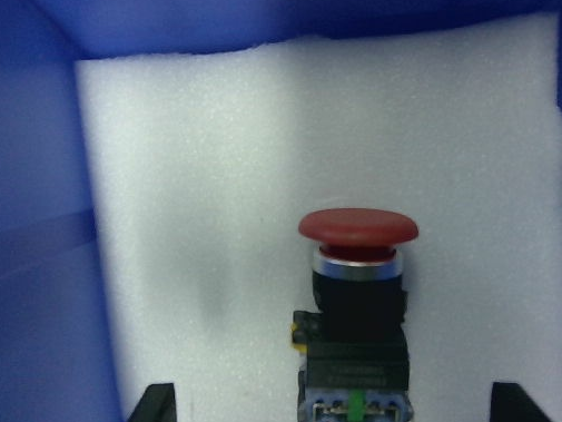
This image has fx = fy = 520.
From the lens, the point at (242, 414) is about one hundred ninety-six millimetres away.
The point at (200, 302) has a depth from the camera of one hundred ninety-two millimetres.
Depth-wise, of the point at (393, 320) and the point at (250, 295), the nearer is the point at (393, 320).
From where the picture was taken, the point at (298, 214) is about one hundred eighty-seven millimetres away.
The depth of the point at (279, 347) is one hundred ninety-three millimetres.
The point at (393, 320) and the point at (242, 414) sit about seventy-four millimetres from each other.
